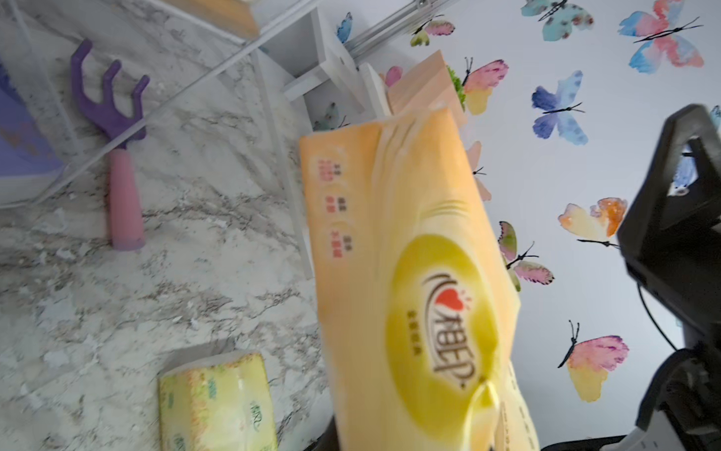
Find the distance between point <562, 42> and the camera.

24.9 in

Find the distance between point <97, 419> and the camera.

12.0 in

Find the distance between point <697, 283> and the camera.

5.7 in

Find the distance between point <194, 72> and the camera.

21.6 in

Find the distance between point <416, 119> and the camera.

3.3 in

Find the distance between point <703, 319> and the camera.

5.4 in

